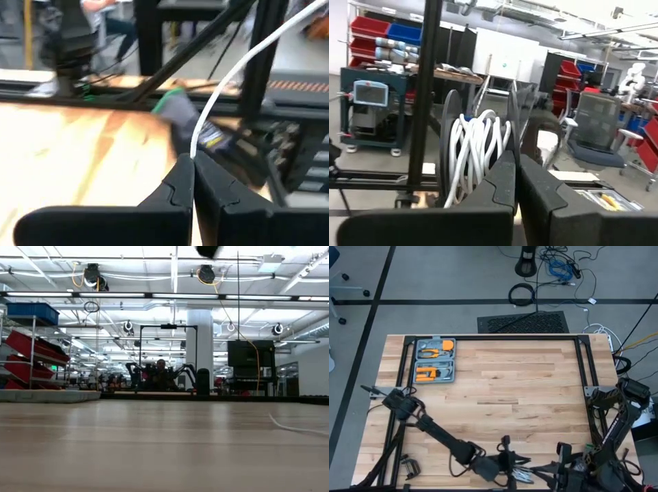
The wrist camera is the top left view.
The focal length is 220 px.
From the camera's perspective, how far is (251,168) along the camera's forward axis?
296 mm

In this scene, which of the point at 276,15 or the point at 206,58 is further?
the point at 206,58

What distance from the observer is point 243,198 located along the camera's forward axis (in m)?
0.06

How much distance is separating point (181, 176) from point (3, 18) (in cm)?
366.2

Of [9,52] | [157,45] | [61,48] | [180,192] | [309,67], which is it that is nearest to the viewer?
[180,192]

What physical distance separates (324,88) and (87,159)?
2.50 meters

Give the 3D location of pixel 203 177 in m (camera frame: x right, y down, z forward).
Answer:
(0.014, 0.019, 0.079)

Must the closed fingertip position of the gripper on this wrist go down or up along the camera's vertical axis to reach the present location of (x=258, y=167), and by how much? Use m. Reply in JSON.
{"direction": "down", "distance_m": 0.041}

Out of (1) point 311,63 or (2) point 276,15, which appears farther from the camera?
(1) point 311,63

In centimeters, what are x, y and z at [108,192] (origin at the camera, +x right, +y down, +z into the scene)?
(-7.0, 8.8, 28.2)

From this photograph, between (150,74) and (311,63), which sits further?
(311,63)

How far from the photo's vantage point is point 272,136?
39.5cm

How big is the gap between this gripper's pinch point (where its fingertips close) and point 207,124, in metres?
0.27

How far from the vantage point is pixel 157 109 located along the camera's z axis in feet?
1.27

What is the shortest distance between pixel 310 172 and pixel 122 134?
395 millimetres

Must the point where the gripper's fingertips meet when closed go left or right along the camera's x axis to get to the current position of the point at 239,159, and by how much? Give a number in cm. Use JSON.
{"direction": "right", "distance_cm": 9.2}

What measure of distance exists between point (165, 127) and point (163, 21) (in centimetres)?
49.2

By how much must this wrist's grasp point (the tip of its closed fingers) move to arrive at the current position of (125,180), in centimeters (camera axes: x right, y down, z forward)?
(-6.6, 5.7, 18.8)

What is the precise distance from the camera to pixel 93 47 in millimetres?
431

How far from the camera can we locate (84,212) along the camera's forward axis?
0.111 feet

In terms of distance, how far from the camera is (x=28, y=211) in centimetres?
25.9

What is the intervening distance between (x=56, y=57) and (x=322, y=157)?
0.54m

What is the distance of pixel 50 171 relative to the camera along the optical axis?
0.31 meters

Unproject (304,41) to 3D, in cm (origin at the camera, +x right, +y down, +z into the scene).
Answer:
(246.9, -143.1, 379.1)

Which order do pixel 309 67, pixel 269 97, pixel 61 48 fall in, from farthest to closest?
pixel 309 67 > pixel 269 97 > pixel 61 48

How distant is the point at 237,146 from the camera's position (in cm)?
33.1

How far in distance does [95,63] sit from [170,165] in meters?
0.29
